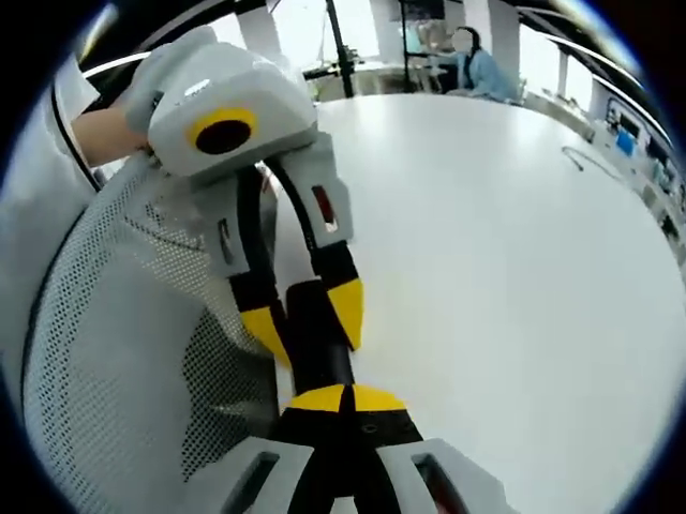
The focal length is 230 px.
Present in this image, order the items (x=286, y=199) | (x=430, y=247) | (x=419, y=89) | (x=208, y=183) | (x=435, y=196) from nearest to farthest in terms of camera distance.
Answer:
(x=208, y=183), (x=430, y=247), (x=435, y=196), (x=286, y=199), (x=419, y=89)

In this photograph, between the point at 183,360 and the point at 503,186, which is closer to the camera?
the point at 183,360

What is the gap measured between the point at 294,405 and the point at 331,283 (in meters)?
0.066

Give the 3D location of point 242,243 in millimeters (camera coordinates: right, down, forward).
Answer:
(-57, -18, 118)

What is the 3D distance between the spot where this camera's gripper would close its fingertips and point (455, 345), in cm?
6.7

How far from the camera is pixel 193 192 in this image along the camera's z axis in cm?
10.3

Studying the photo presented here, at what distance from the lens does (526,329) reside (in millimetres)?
133

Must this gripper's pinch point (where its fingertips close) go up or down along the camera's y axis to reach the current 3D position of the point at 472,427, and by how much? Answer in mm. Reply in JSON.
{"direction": "down", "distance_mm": 44}

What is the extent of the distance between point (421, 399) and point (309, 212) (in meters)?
0.132

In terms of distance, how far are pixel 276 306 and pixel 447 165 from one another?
10.90 inches

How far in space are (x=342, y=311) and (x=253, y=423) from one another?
116 millimetres

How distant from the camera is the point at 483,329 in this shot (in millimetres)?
142

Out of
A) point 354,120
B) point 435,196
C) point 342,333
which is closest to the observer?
point 342,333

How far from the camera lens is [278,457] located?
0.148 ft

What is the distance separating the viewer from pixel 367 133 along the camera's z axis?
1.122 feet

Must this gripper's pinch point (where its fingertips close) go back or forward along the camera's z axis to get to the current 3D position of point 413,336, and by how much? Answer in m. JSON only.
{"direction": "forward", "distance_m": 0.022}

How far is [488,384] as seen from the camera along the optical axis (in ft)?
0.392

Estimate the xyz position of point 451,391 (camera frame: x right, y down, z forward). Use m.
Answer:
(0.070, 0.076, 0.123)

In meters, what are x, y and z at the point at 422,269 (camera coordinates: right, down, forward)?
(0.064, -0.006, 0.178)

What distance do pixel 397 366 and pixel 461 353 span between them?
46 millimetres

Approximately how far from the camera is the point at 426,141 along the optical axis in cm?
30.3

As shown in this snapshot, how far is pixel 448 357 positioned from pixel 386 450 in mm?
106

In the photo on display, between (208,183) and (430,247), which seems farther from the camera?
(430,247)

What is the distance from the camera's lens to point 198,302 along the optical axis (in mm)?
176

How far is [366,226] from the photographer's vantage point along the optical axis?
8.35 inches

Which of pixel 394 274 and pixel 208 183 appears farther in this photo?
pixel 394 274

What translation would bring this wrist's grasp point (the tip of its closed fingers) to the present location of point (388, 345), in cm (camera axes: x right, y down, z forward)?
(1.9, -0.8, 2.2)
